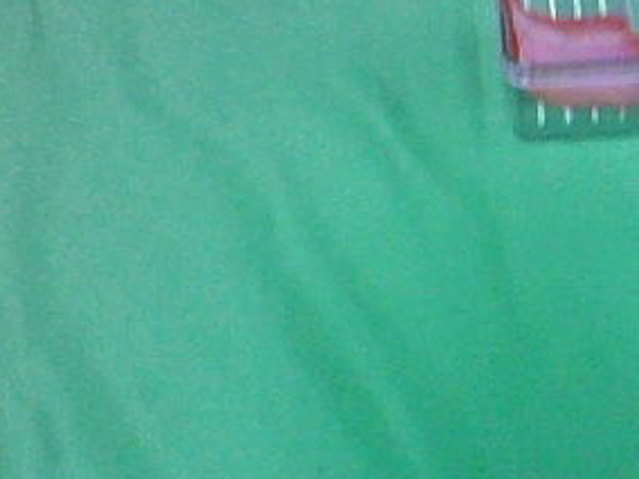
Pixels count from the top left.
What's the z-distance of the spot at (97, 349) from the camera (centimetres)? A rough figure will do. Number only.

42

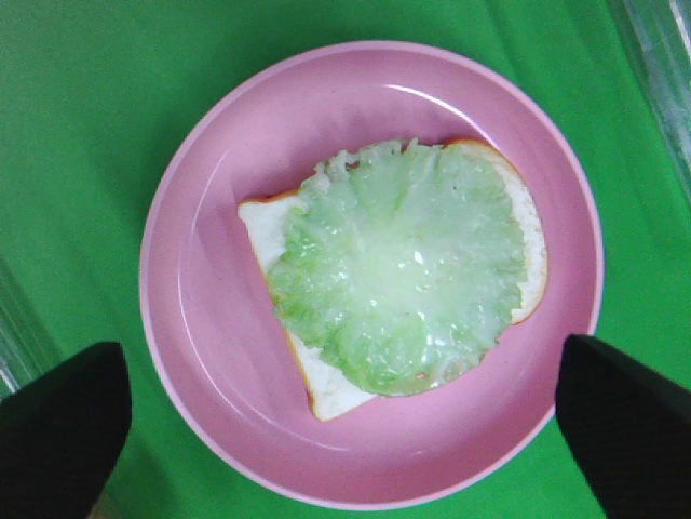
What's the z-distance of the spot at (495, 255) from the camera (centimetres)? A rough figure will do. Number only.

25

